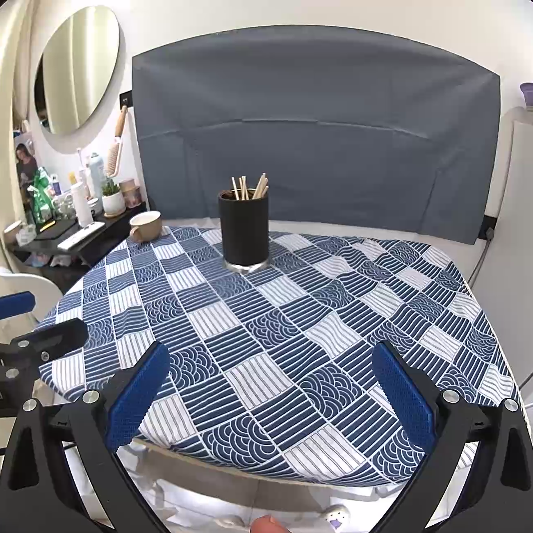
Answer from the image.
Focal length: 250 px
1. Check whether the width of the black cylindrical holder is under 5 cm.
No
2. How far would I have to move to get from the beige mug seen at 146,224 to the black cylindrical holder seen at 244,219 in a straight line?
Around 33.9 cm.
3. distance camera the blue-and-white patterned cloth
32.5 cm, roughly.
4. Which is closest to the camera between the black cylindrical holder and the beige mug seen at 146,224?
The black cylindrical holder sits closer.
